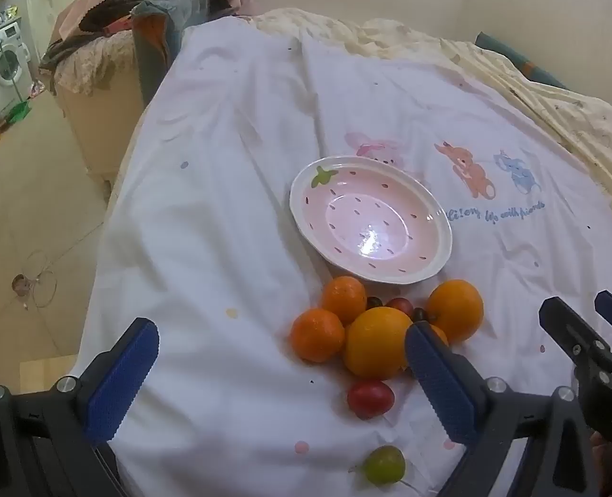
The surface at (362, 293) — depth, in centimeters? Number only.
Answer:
24.9
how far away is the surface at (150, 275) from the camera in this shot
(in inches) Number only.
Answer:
9.0
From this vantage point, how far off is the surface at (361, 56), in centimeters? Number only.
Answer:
76.6
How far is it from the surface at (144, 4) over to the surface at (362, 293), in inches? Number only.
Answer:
20.4
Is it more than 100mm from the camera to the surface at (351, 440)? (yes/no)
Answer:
yes
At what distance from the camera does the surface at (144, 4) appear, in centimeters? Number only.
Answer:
28.7
